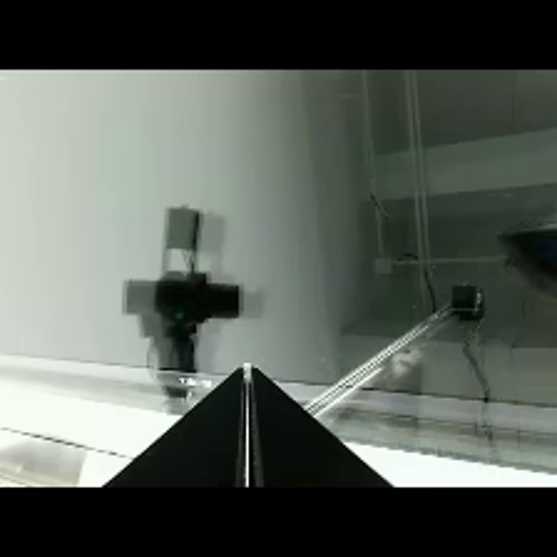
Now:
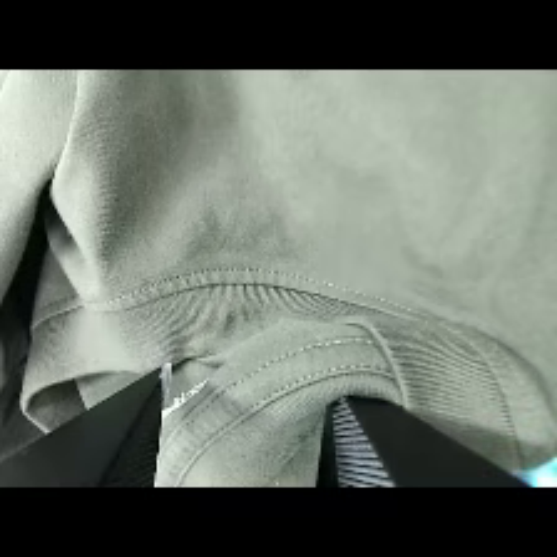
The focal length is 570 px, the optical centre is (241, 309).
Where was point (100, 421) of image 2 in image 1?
on the gripper
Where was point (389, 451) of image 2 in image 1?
on the gripper
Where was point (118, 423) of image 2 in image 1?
on the gripper
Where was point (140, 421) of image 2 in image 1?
on the gripper
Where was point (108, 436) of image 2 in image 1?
on the gripper
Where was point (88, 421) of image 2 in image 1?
on the gripper
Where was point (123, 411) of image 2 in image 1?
on the gripper
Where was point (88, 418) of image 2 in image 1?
on the gripper
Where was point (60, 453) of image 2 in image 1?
on the gripper
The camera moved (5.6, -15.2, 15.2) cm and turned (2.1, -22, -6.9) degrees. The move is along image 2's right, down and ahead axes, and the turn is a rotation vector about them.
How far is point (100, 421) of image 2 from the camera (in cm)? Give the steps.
Same point in image 1: it moves with the camera, so can't triangulate
Depth ~ 15.3 cm
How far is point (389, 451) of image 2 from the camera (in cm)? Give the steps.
Same point in image 1: it moves with the camera, so can't triangulate
Depth ~ 14.1 cm
